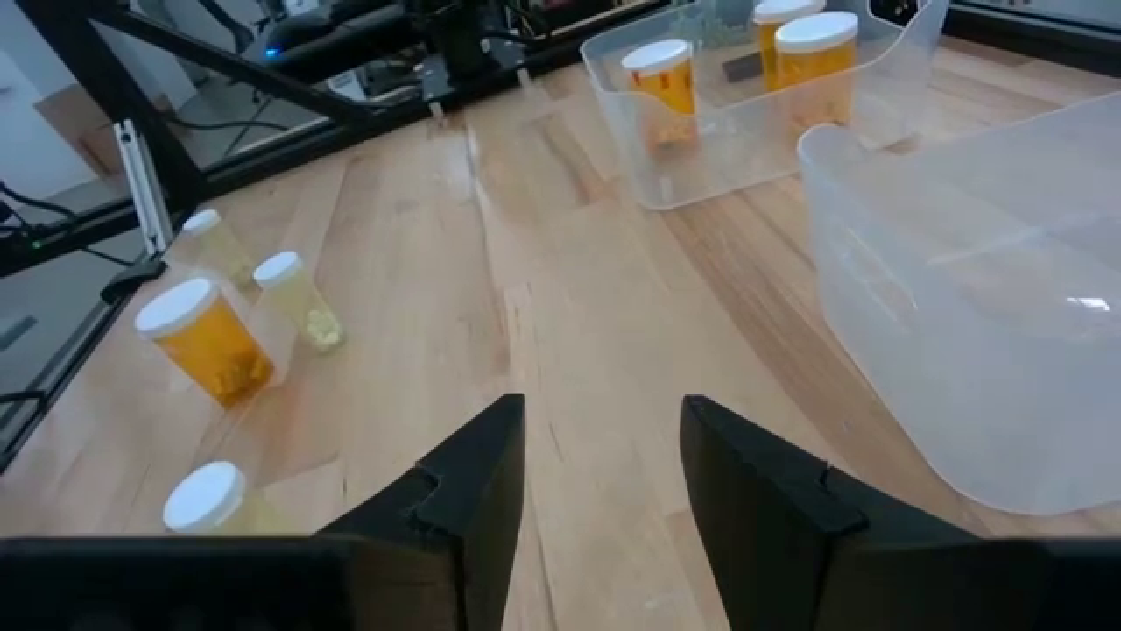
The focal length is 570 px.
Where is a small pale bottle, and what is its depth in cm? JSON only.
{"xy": [282, 277], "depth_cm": 32.0}
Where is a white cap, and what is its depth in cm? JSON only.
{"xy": [204, 500], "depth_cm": 19.3}
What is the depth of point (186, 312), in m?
0.31
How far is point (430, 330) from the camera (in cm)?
34.0
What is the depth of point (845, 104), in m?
0.33
